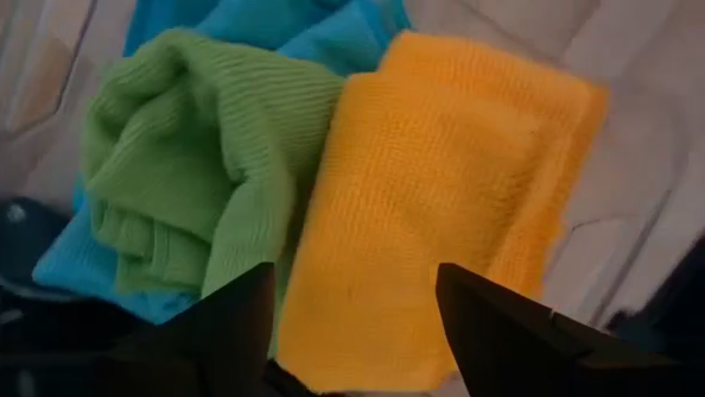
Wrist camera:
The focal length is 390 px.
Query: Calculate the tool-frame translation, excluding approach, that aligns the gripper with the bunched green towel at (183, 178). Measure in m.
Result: 0.061 metres left, 0.022 metres up
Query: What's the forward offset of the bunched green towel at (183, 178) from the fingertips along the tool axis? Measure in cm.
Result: 3.5 centimetres
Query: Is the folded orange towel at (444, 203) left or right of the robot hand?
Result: Right
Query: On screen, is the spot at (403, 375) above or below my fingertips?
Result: Below
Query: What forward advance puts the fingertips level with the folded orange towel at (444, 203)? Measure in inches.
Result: 1.2 inches
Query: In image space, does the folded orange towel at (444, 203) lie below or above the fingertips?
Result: Above
